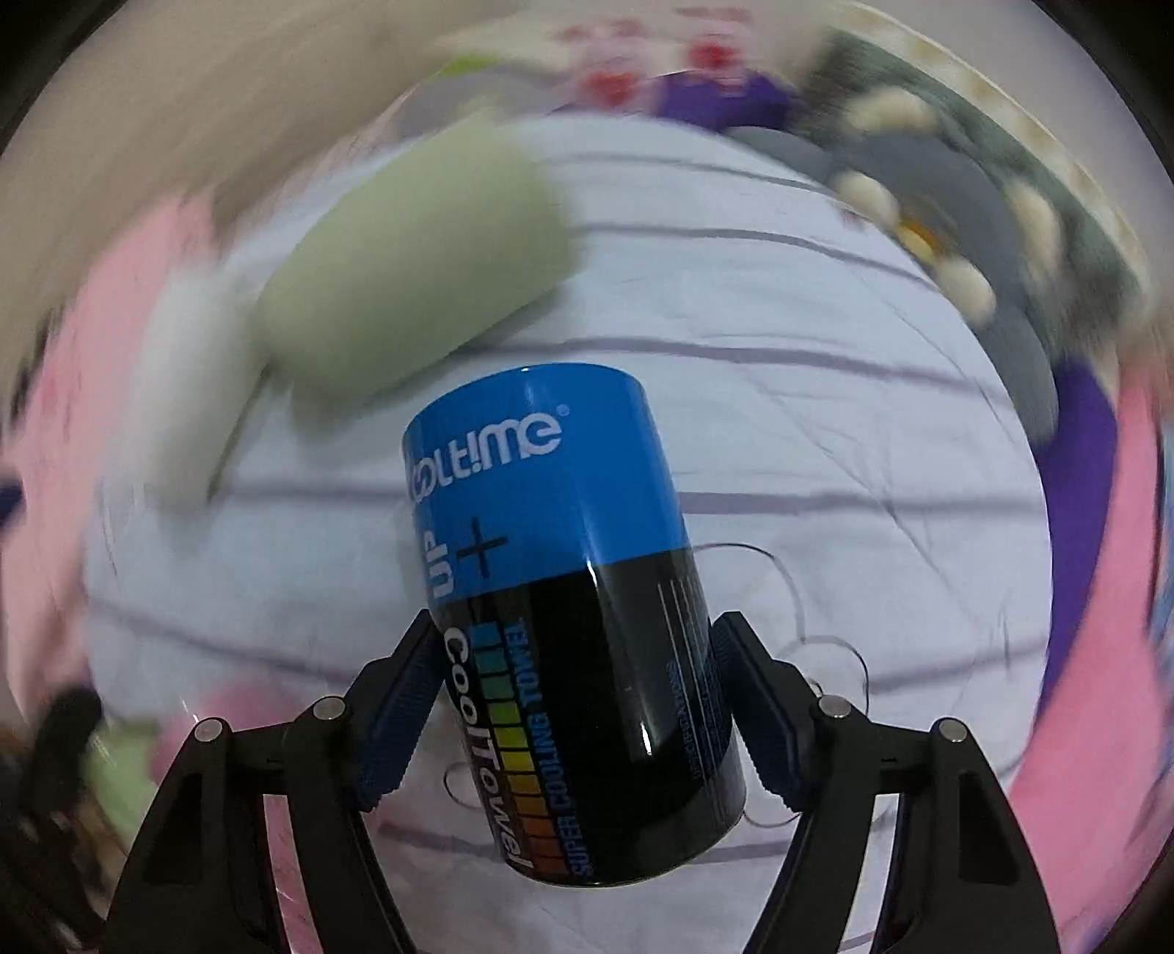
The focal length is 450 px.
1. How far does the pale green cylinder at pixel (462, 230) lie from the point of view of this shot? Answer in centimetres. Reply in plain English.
From where the picture was taken, the pale green cylinder at pixel (462, 230) is about 11.4 cm away.
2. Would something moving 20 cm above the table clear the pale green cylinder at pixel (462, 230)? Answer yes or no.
yes
